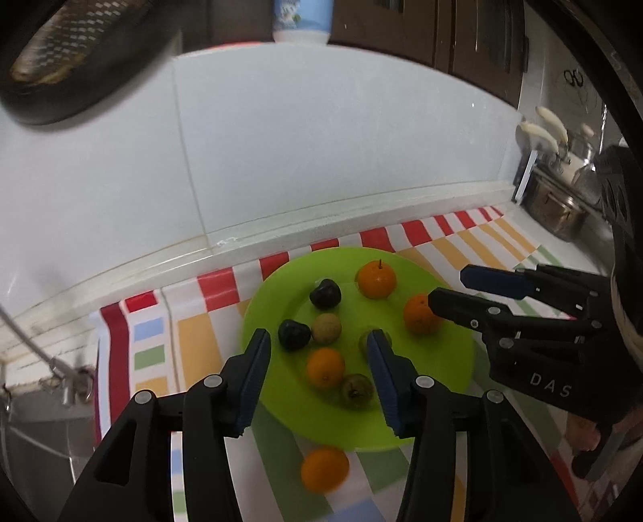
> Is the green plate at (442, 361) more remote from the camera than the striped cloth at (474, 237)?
no
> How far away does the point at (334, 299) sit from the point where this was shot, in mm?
237 mm
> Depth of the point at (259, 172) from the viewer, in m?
0.226 m
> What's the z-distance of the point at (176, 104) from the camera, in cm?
14.4 cm
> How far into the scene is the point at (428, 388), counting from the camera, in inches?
2.8 in
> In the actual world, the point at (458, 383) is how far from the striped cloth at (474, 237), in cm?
28.2 cm
